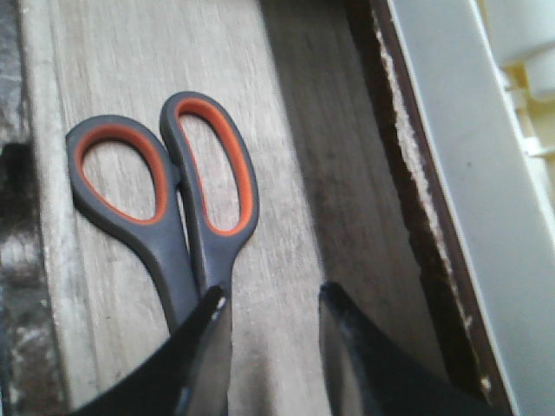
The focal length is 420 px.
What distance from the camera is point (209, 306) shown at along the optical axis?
0.10 metres

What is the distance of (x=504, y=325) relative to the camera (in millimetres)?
130

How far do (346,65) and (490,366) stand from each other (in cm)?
19.4

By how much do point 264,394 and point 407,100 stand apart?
0.379 feet

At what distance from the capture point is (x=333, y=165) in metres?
0.24

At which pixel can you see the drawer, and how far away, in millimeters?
[286, 113], 231 millimeters

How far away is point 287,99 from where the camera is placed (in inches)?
9.24

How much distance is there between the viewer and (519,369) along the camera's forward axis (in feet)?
0.42

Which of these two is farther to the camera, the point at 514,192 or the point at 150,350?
the point at 150,350

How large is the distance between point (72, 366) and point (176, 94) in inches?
4.71

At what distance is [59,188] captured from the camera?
0.13 m

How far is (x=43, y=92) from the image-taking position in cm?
12.6

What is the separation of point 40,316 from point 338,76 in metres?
0.21

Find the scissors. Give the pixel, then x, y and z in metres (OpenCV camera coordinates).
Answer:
(169,204), at (-0.046, 0.002, 0.176)

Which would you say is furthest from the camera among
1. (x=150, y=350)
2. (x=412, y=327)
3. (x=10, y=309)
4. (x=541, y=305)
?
(x=412, y=327)

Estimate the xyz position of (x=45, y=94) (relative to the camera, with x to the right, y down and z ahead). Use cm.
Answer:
(-7.0, -3.1, 12.7)

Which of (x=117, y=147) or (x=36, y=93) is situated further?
(x=117, y=147)

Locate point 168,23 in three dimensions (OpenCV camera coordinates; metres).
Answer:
(-0.055, -0.087, 0.211)

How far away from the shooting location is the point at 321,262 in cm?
21.3
